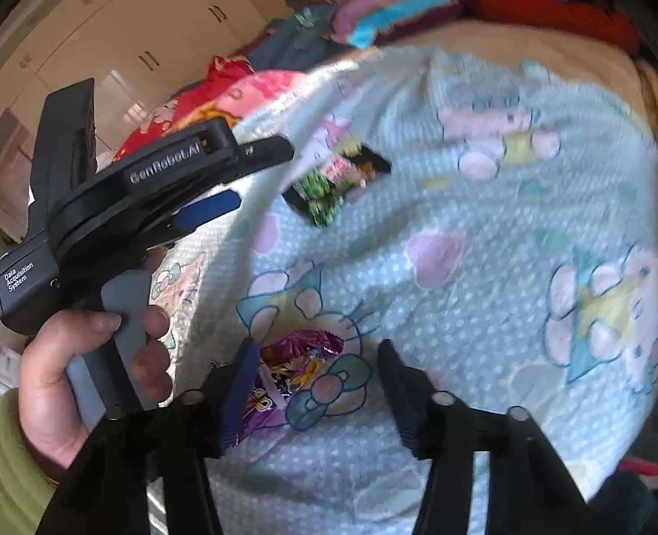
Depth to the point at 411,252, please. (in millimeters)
Approximately 146 millimeters.
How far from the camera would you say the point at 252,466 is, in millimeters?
It's 115 millimeters away.
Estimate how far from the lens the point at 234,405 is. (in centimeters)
Looks like 8.0 centimeters.
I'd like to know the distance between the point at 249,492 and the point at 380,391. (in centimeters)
approx 9.4 centimeters
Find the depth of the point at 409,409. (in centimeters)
I'd say 7.5 centimeters.
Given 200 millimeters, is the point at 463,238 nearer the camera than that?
Yes
